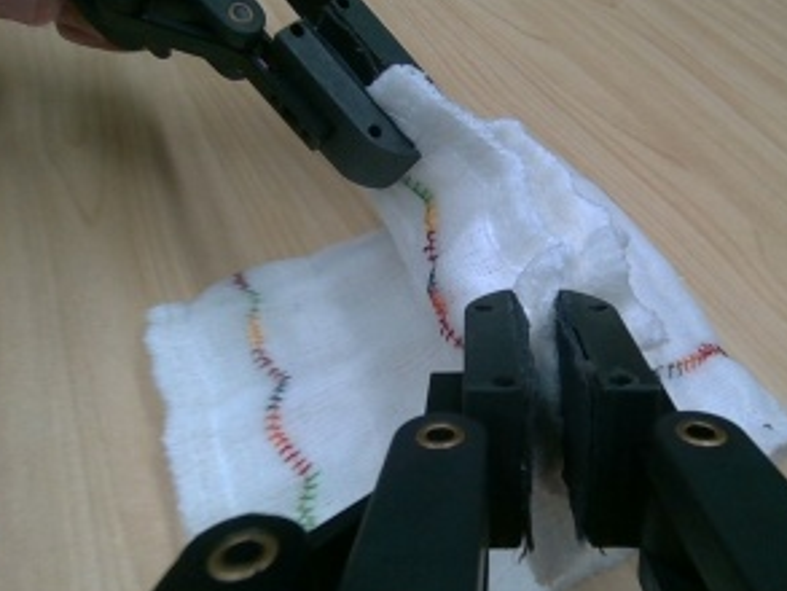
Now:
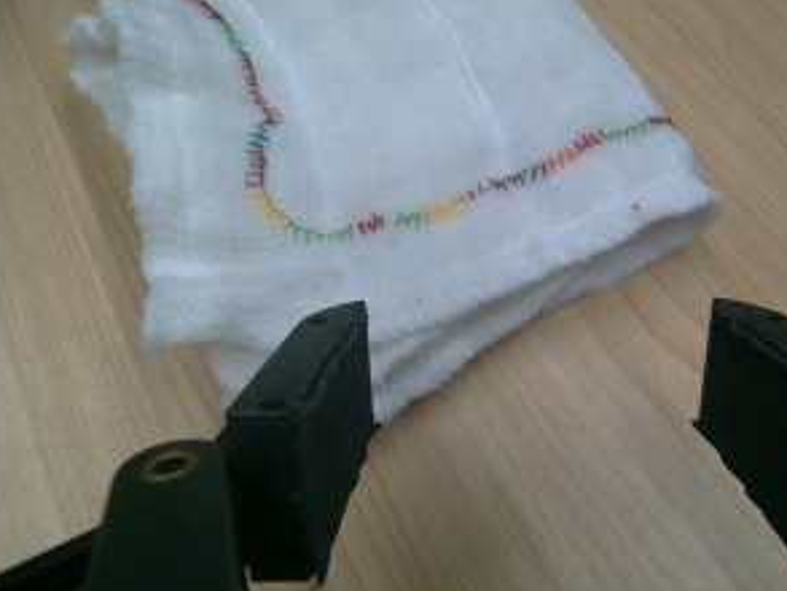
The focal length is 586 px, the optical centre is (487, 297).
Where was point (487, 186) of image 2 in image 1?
hidden
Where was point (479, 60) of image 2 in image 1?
hidden
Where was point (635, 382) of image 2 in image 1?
out of view
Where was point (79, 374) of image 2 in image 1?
out of view
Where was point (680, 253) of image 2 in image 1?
hidden
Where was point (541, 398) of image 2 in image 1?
out of view
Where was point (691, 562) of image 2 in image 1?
out of view
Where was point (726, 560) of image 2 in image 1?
out of view
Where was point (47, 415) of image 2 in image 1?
out of view
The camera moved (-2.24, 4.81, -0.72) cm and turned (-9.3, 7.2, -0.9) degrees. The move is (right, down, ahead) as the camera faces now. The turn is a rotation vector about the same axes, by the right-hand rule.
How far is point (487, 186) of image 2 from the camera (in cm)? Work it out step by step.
Match in image 1: hidden, so can't triangulate
Depth by eye ≈ 15.3 cm
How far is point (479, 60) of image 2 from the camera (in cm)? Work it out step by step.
Match in image 1: hidden, so can't triangulate
Depth by eye ≈ 16.4 cm
